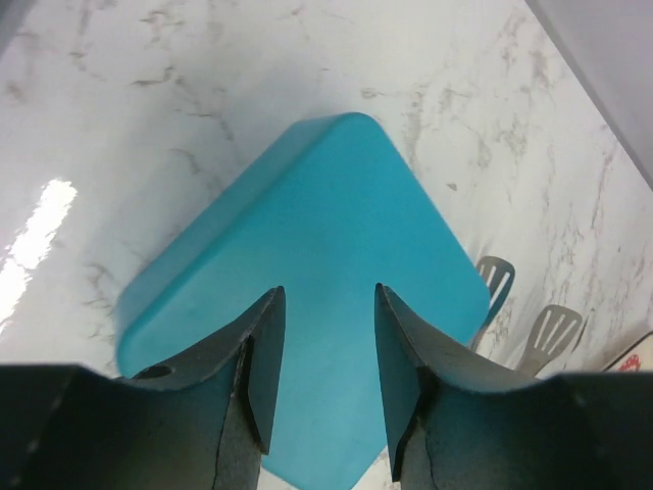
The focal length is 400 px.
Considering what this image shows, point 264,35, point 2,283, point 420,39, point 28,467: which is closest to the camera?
point 28,467

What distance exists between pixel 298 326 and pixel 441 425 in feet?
0.538

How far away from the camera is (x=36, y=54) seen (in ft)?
0.638

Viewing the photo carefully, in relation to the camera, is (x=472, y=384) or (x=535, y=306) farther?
(x=535, y=306)

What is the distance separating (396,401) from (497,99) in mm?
326

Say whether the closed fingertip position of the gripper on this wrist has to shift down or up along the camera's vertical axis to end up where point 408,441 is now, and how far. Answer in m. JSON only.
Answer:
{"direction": "down", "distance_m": 0.022}

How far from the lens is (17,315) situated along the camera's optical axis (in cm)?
21.0

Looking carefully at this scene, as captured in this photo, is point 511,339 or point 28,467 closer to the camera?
point 28,467

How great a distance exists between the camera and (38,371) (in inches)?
1.38

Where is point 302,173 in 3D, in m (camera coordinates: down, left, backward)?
(-0.037, 0.015, -0.203)

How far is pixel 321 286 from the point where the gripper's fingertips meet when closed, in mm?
72

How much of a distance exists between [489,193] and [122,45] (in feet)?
0.994

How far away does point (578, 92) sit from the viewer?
0.399m

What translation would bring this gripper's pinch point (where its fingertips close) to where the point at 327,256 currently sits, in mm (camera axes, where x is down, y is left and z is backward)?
(-13, 1, -70)

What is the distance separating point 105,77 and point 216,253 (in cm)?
11.5

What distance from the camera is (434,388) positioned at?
0.064 meters

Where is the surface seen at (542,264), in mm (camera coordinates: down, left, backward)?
(20, -224, -424)

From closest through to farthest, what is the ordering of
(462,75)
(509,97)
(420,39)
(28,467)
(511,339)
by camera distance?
(28,467)
(420,39)
(462,75)
(509,97)
(511,339)

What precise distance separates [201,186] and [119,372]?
114 millimetres

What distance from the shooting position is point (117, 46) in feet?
0.687

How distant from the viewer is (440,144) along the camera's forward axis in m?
0.326

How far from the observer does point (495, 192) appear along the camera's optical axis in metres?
0.367

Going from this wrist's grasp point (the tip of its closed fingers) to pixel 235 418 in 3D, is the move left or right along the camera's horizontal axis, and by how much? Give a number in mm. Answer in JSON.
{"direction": "left", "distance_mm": 17}

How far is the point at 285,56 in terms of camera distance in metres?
0.252

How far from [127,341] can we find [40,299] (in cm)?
7.5

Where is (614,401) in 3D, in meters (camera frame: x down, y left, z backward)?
(0.013, -0.023, -0.033)

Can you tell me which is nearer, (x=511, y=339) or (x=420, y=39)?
(x=420, y=39)
